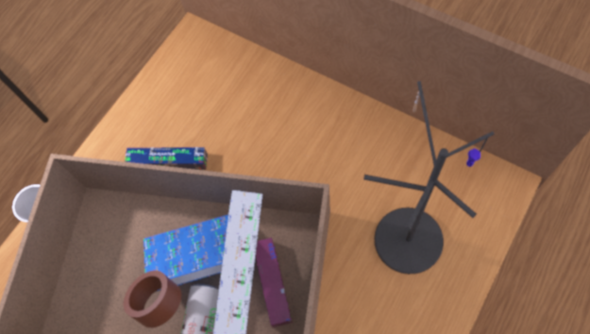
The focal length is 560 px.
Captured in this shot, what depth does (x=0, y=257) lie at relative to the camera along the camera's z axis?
1.31 meters

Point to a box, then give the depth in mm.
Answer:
(237, 270), 971 mm

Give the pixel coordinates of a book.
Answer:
(188, 251)

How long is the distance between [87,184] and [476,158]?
900mm

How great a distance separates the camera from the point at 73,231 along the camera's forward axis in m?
1.32

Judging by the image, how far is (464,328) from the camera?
1165 mm

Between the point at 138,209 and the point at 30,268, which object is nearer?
the point at 30,268

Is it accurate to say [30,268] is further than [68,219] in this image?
No

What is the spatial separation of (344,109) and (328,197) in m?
0.33

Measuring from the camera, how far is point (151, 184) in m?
1.27

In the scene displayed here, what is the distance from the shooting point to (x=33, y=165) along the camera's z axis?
2.47 meters

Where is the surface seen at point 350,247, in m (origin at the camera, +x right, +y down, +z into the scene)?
(0.127, 0.183, 1.256)

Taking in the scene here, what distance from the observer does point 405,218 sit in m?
1.26

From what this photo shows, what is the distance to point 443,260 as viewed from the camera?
4.029 feet

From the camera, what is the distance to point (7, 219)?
2376mm

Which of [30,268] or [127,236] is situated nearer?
[30,268]

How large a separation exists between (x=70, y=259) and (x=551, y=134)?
3.579 ft

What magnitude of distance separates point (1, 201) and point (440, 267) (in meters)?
1.97

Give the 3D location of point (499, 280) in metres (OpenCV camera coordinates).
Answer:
(0.791, 0.439, 2.118)
